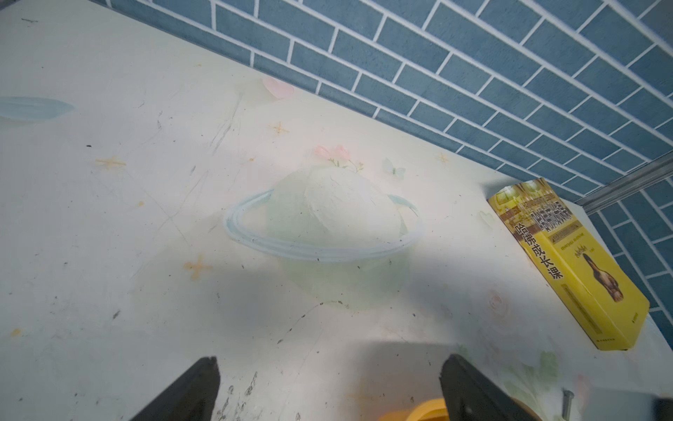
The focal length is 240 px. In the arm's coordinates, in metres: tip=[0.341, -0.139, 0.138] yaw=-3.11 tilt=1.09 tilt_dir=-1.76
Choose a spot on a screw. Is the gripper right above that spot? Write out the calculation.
Screw: at (569, 395)
Spot straight below the gripper: (269, 375)
Error right in the image ≈ 0.389 m
Error up in the image ≈ -0.018 m
Image right, in the arm's axes = (cos(yaw), sin(yaw)) = (cos(-3.11), sin(-3.11)) = (-1.000, -0.032)
Image up, in the arm's axes = (-sin(yaw), cos(yaw)) = (0.032, -1.000)
Move = error right × image right + error up × image up = 0.389 × (-1.000, -0.032) + (-0.018) × (0.032, -1.000) = (-0.390, 0.006) m
Goal = tip + move = (0.341, -0.139) + (-0.390, 0.006) = (-0.049, -0.133) m
Distance to move = √((-0.390)² + 0.006²) = 0.390 m
Lined up (within 0.02 m)? 0.390 ≥ 0.02, so no
